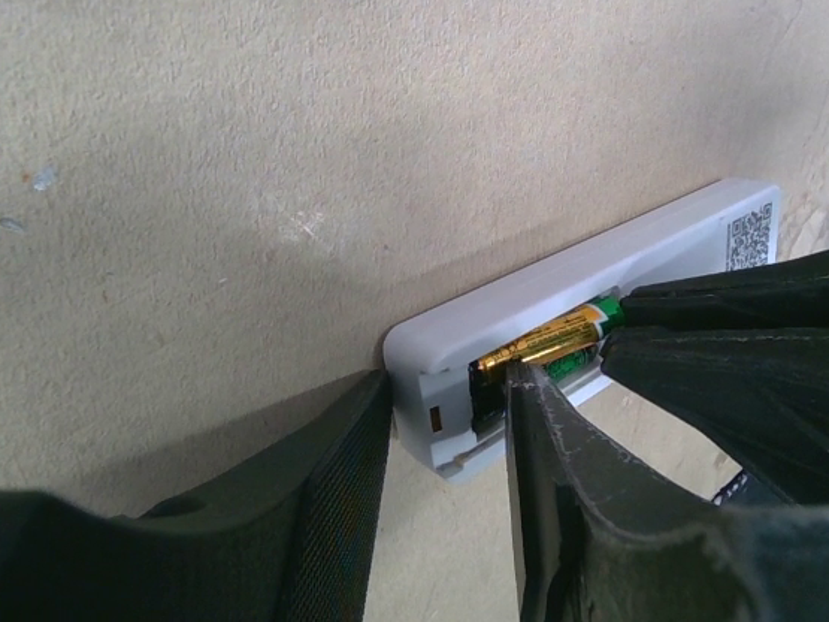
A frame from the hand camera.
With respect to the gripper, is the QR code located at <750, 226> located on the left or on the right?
Right, judging by the image.
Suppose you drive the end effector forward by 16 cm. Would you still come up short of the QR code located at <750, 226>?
Nope
